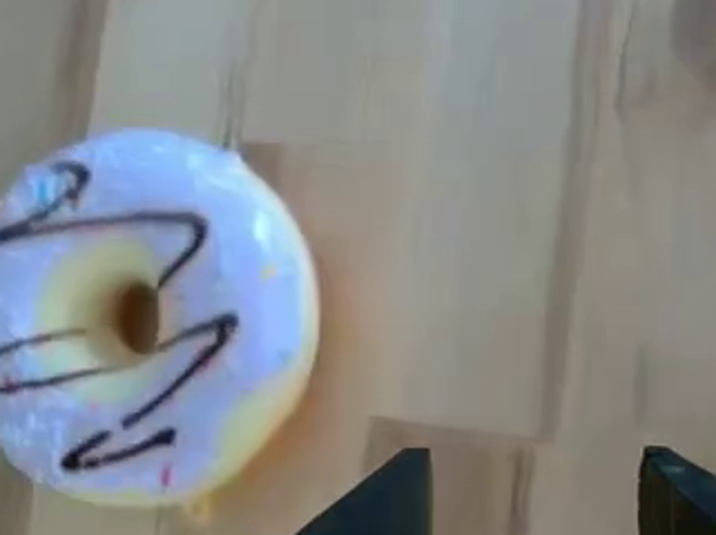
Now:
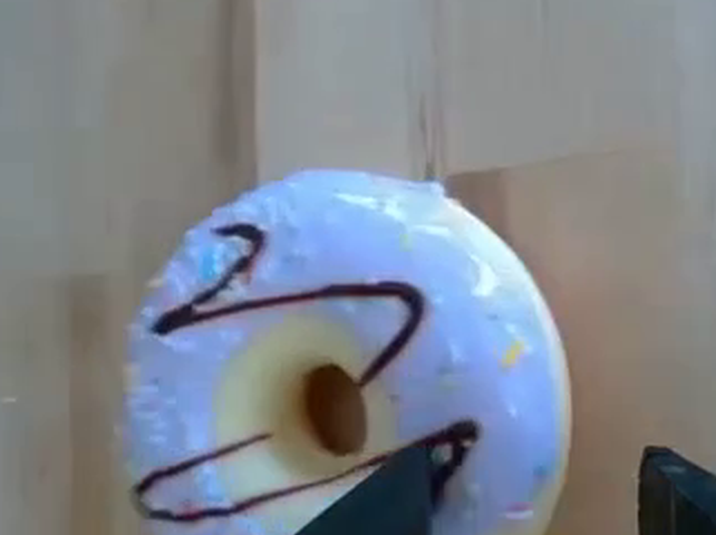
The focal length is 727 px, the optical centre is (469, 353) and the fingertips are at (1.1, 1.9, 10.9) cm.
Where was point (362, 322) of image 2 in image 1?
[160, 241]
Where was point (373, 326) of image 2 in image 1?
[168, 245]
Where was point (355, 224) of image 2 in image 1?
[161, 167]
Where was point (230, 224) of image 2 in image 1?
[65, 162]
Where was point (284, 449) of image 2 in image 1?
[94, 342]
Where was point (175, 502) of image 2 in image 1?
out of view
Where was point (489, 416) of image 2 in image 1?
[248, 313]
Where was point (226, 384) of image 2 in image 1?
[49, 286]
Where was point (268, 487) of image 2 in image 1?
[78, 367]
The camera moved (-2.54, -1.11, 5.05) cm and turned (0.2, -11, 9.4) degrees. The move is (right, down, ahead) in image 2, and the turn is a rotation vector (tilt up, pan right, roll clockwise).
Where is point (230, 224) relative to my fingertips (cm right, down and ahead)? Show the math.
Same point in image 1: (65, 162)
Lens distortion: too large to triangulate
Estimated depth ≈ 11.9 cm
Right of the camera = (x − centre x) × depth ÷ focal length = (230 − 469) × 11.9 ÷ 727 = -3.9 cm
Down from the camera = (y − centre y) × depth ÷ focal length = (224 − 353) × 11.9 ÷ 727 = -2.1 cm
From the fingertips = (right, down, depth) − fingertips = (-3.9, -2.1, 11.9) − (1.1, 1.9, 10.9) = (-5.0, -4.0, 1.0) cm
Would closing now pinch that exact spot? no
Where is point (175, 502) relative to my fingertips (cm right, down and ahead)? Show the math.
Same point in image 1: out of view, so can't triangulate
Estimated depth ≈ 12.2 cm
Right of the camera = (x − centre x) × depth ÷ focal length = (175 − 469) × 12.2 ÷ 727 = -4.9 cm
Down from the camera = (y − centre y) × depth ÷ focal length = (502 − 353) × 12.2 ÷ 727 = 2.5 cm
From the fingertips = (right, down, depth) − fingertips = (-4.9, 2.5, 12.2) − (1.1, 1.9, 10.9) = (-6.0, 0.6, 1.3) cm
Would closing now pinch that exact spot? no
